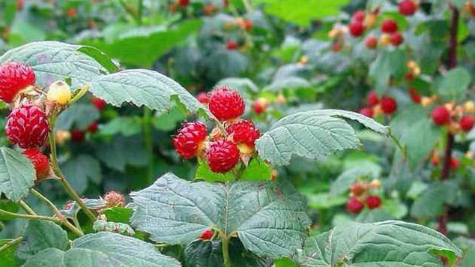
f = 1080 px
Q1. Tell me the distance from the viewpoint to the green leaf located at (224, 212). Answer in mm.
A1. Around 411 millimetres.

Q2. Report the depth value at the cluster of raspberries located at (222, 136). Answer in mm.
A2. Around 411 millimetres.

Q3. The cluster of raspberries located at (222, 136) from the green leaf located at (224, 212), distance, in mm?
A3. Around 29 millimetres.

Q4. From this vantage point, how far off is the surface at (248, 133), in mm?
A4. Around 404 millimetres.

